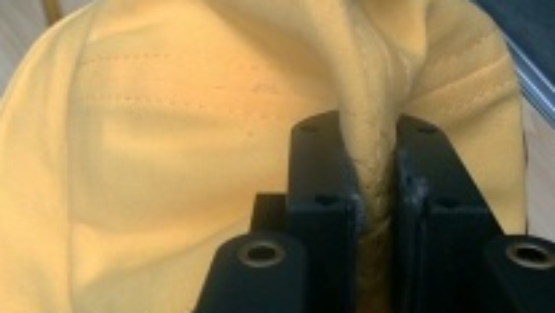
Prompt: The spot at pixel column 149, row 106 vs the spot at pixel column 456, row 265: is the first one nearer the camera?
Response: nope

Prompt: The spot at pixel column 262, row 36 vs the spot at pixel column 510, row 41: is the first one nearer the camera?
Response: yep

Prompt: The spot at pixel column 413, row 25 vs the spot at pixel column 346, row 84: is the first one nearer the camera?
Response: nope

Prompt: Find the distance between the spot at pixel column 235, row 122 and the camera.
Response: I'd say 13.2 cm.

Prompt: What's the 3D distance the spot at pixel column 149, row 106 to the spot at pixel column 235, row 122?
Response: About 2.2 cm, straight-line.

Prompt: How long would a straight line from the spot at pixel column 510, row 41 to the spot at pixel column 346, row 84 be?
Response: Just about 143.3 cm.

